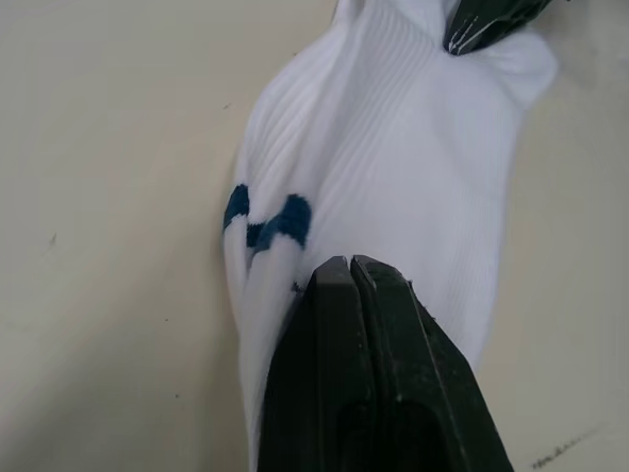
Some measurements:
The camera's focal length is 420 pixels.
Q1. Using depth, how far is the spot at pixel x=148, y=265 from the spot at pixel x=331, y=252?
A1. Approx. 4.8cm.

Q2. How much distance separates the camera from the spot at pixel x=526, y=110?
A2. Approx. 17.1cm.

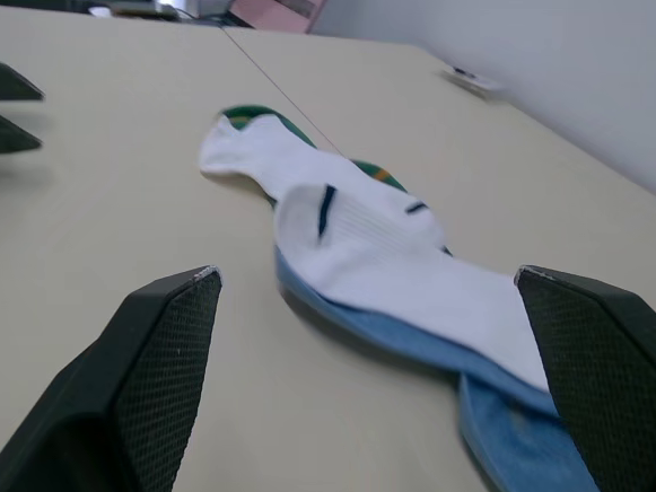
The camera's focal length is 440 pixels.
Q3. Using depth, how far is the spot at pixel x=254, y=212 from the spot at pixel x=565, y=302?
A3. Approx. 26.1cm.

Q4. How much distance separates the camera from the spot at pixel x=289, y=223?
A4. Approx. 28.4cm.

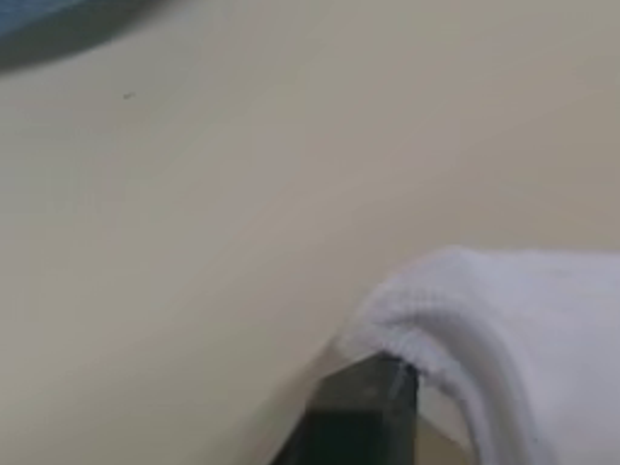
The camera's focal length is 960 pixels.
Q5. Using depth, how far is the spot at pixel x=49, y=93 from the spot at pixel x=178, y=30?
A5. Approx. 3.0cm.

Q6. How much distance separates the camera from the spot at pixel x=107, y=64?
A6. Approx. 18.1cm.

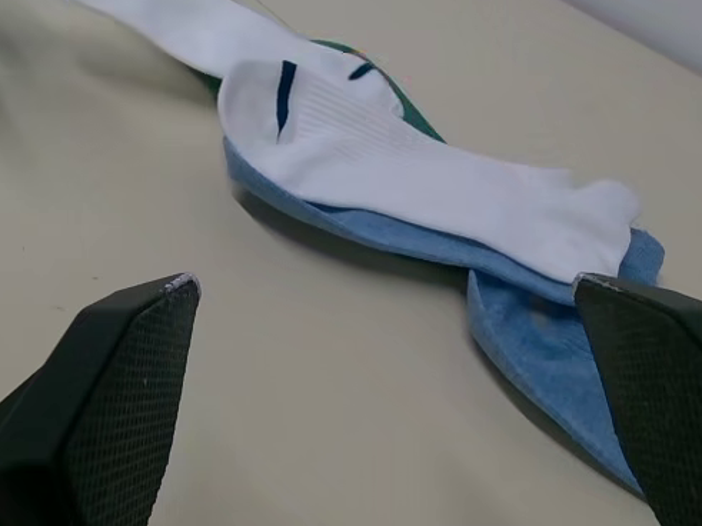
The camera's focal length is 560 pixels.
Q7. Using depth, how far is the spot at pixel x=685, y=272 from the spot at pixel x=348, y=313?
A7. Approx. 20.3cm.

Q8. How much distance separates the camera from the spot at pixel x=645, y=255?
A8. Approx. 28.7cm.

